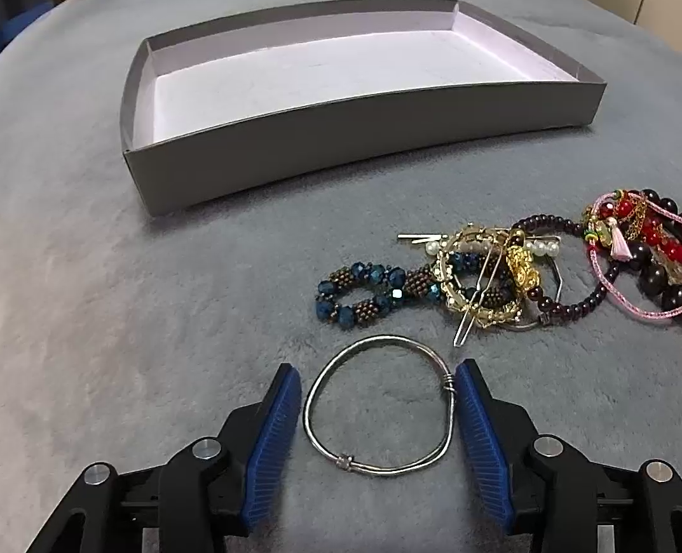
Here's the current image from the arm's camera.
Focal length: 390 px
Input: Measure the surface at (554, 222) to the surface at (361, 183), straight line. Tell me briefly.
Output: ~9.1 centimetres
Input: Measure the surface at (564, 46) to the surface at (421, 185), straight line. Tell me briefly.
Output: ~38.2 centimetres
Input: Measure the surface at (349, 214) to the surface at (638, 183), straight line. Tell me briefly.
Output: ~18.8 centimetres
